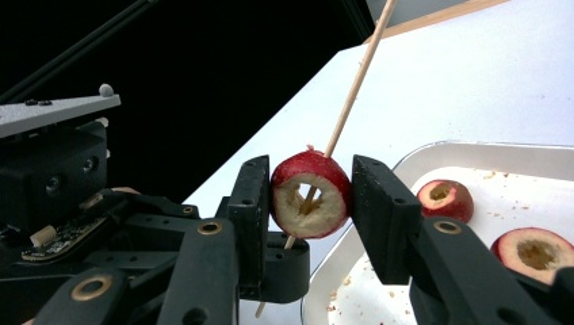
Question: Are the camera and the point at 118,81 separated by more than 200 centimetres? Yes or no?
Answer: no

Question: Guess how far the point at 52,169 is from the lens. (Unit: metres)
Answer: about 0.114 metres

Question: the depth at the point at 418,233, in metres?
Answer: about 0.070 metres

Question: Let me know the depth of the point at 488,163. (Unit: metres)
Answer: about 0.178 metres

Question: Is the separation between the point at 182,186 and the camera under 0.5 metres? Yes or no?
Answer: no

